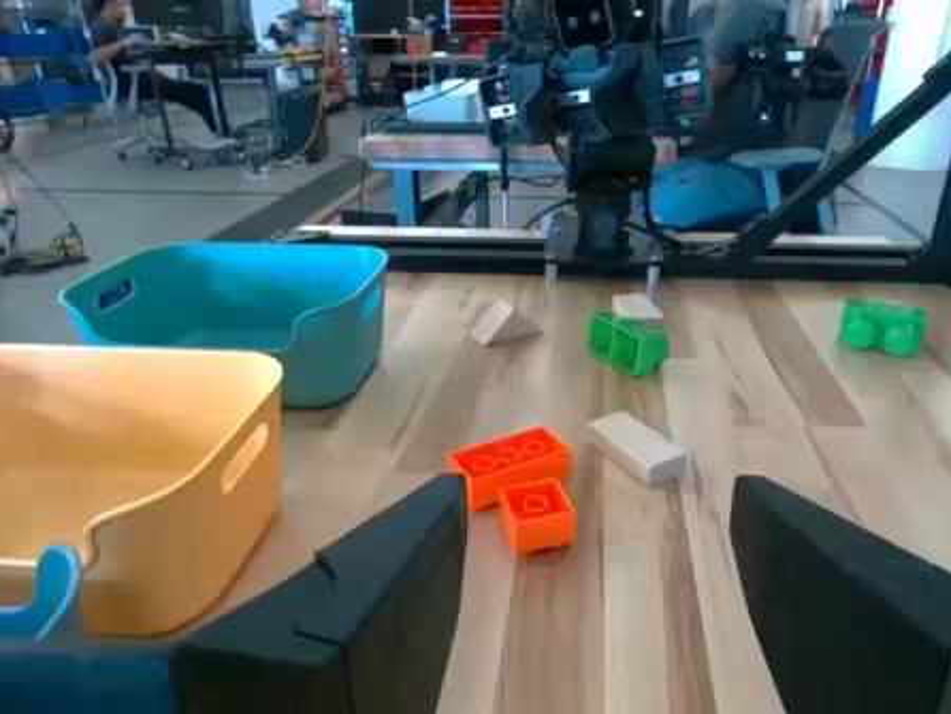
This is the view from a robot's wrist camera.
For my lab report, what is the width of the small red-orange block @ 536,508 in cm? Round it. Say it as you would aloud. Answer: Four centimetres
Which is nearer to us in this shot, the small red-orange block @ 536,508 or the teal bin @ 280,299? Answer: The small red-orange block
